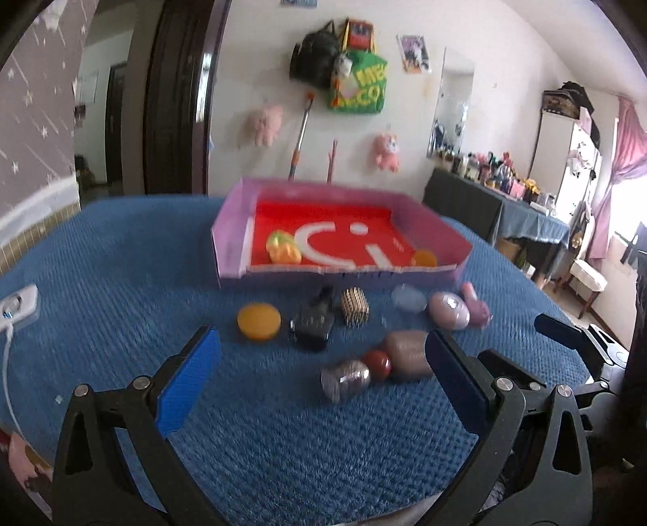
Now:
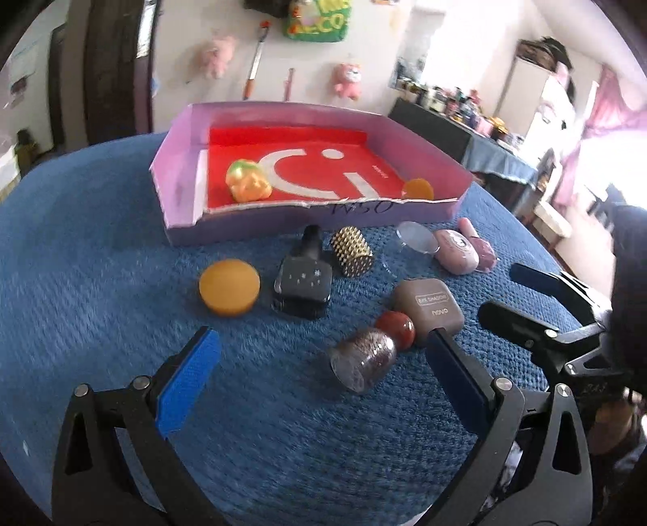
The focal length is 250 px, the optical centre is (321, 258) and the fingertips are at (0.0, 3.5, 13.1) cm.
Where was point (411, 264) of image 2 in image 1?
[407, 320]
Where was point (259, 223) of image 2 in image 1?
[286, 281]
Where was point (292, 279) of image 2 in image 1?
[304, 321]
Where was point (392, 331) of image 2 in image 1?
[370, 364]
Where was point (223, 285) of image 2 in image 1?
[254, 320]
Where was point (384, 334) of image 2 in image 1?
[363, 365]
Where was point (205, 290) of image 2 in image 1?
[241, 322]
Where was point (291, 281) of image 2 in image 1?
[303, 322]
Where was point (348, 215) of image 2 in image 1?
[356, 280]
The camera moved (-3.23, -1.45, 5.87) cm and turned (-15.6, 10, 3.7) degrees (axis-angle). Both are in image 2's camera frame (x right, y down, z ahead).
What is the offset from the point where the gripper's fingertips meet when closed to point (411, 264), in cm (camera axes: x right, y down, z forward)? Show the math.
In image 1: (407, 320)
Lens distortion: small
Without the rotation = (407, 320) rotated by (15.6, -10, -3.7) degrees = (360, 246)
Parallax in x = 360 − 411 = -51 px
Pixels from centre = 360 − 321 = 39 px
Depth = (focal length × move right − pixels from centre × move ahead) ÷ parallax = (250 × (-3.23) − 39 × 5.87) ÷ (-51) = (-807.5 − 228.93) ÷ (-51) = -1036.43 ÷ (-51) = 20.3 cm
Right of the camera ≈ 7.7 cm
Down from the camera ≈ 0.6 cm
From the fingertips = (right, down, depth) − fingertips = (7.7, 0.6, 20.3) − (0.0, 3.5, 13.1) = (7.7, -2.9, 7.2) cm
Between the fingers? no
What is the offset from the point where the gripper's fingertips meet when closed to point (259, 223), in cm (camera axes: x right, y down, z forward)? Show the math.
In image 1: (286, 281)
Lens distortion: too large to triangulate
Estimated depth ≈ 17.9 cm
Right of the camera ≈ -4.6 cm
Down from the camera ≈ -2.5 cm
From the fingertips = (right, down, depth) − fingertips = (-4.6, -2.5, 17.9) − (0.0, 3.5, 13.1) = (-4.6, -6.0, 4.8) cm
Between the fingers? no
